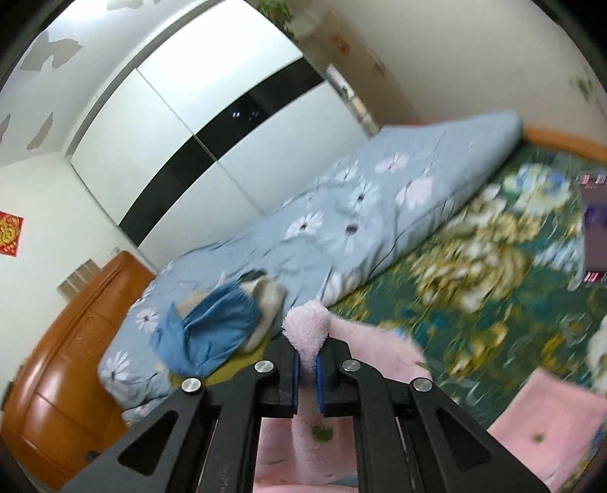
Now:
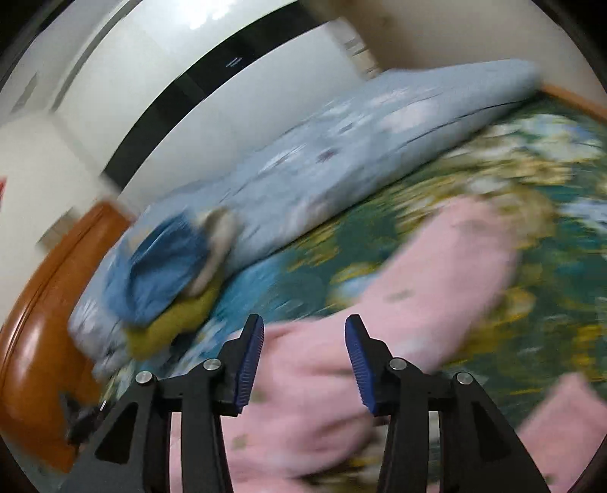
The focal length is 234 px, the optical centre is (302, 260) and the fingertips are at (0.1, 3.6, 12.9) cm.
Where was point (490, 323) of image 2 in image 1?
[477, 351]
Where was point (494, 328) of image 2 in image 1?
[481, 353]
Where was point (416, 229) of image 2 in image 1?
[428, 292]
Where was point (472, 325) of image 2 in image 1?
[464, 354]
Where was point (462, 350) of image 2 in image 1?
[460, 370]
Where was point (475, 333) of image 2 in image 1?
[466, 359]
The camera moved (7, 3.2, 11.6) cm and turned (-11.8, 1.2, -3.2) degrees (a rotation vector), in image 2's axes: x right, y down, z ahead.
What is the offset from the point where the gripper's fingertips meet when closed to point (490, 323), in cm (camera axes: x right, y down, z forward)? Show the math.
In image 1: (477, 351)
Lens distortion: too large to triangulate
Depth ≈ 15.6 cm
Right of the camera ≈ 17.2 cm
Down from the camera ≈ 5.8 cm
Offset = (right, down, depth) - fingertips = (17.2, 5.8, 15.6) - (0.1, 3.6, 12.9) = (17.1, 2.2, 2.7) cm
Between the fingers? no
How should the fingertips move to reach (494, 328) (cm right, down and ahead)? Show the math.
In image 1: (481, 353)
Lens distortion: too large to triangulate
Depth ≈ 15.0 cm
Right of the camera ≈ 17.3 cm
Down from the camera ≈ 6.1 cm
Offset = (right, down, depth) - fingertips = (17.3, 6.1, 15.0) - (0.1, 3.6, 12.9) = (17.2, 2.5, 2.1) cm
Between the fingers? no
